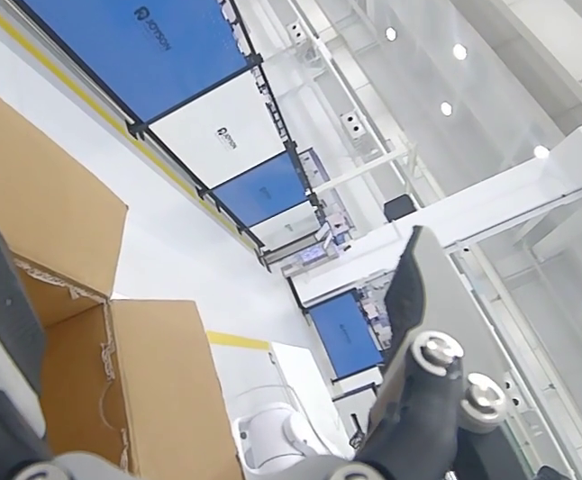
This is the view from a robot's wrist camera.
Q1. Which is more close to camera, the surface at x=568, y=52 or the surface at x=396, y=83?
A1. The surface at x=568, y=52 is closest.

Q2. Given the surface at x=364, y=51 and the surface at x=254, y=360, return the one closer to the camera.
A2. The surface at x=254, y=360 is closer.

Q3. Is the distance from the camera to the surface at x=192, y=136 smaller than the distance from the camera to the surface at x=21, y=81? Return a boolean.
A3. False

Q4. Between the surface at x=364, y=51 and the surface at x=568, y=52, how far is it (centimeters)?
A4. I get 408 centimetres.

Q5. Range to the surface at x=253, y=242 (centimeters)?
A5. Somewhere near 632 centimetres.

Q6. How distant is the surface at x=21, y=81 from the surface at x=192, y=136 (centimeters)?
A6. 178 centimetres or so.

